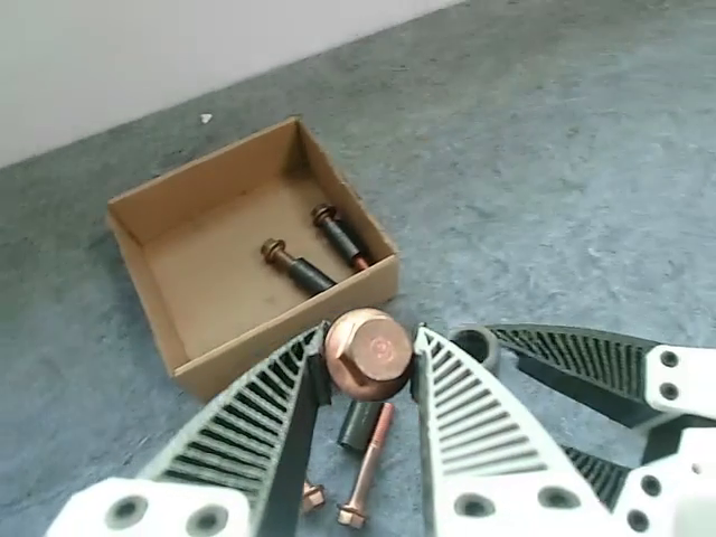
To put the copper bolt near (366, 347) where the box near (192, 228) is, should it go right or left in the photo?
Left.
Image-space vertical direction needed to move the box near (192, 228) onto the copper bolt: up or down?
Down.
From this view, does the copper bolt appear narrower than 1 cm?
No.
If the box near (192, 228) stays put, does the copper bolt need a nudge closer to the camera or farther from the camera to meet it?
Farther.
